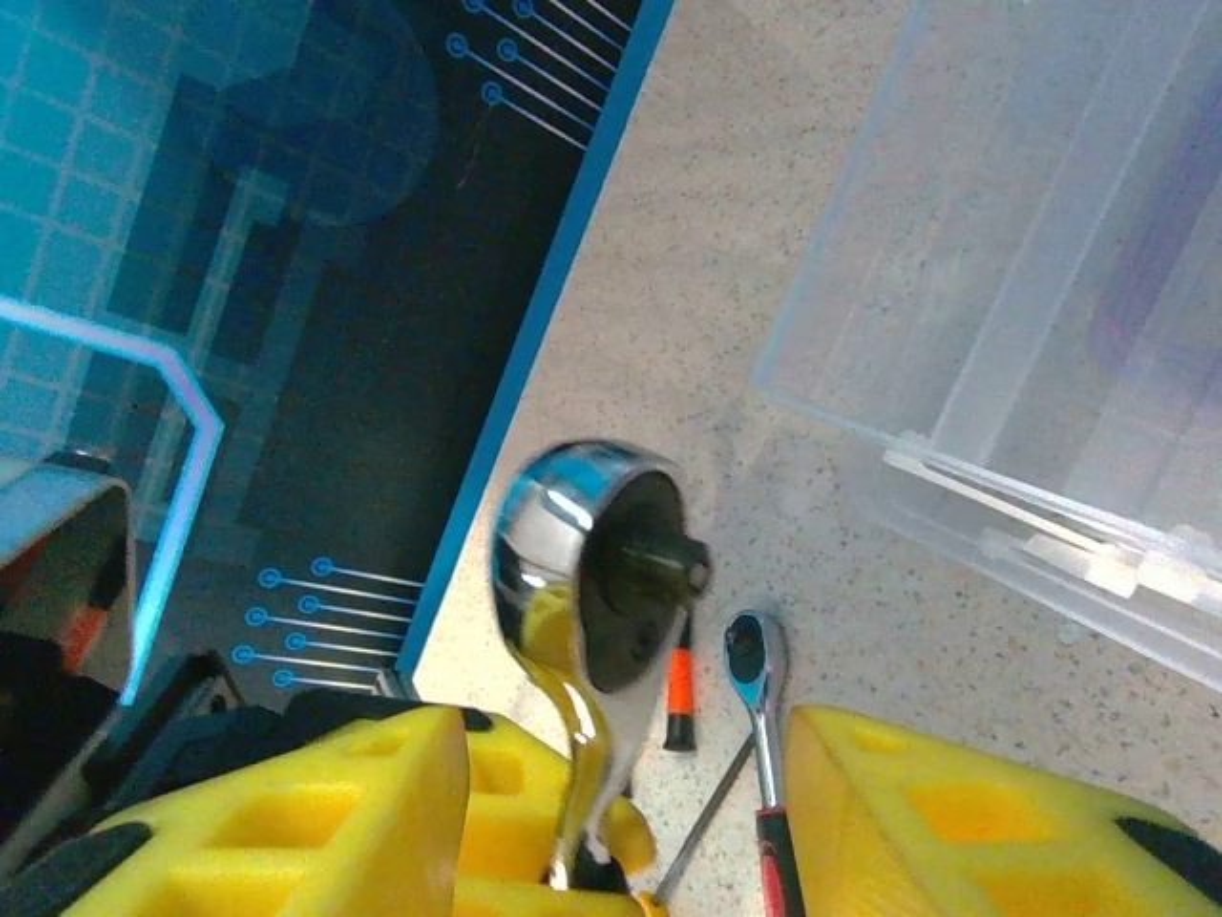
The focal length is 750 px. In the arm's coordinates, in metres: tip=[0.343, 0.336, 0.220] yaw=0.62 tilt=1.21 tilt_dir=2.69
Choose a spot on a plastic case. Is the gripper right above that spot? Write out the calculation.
Plastic case: at (961, 310)
Spot straight below the gripper: (1207, 812)
Gap right in the picture ≈ -0.022 m
Gap up in the picture ≈ 0.191 m
Picture right, in the arm's axes = (cos(yaw), sin(yaw)) = (cos(0.62), sin(0.62)) = (0.814, 0.581)
Picture up, in the arm's axes = (-sin(yaw), cos(yaw)) = (-0.581, 0.814)
Move = gap right × picture right + gap up × picture up = -0.022 × (0.814, 0.581) + 0.191 × (-0.581, 0.814) = (-0.129, 0.143) m
Target = tip + move = (0.343, 0.336) + (-0.129, 0.143) = (0.214, 0.479) m
Length of the move = √((-0.129)² + 0.143²) = 0.193 m
Lined up (within 0.02 m)? 0.193 ≥ 0.02, so no
